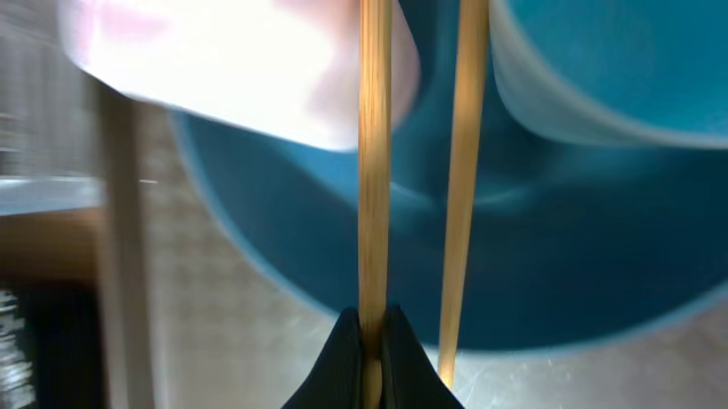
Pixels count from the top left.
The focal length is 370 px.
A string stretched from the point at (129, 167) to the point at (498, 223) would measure 18.5 centimetres.
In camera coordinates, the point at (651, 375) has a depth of 13.8 centimetres.
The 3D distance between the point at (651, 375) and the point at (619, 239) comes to 6.6 centimetres.
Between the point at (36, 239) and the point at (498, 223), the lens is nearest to the point at (498, 223).
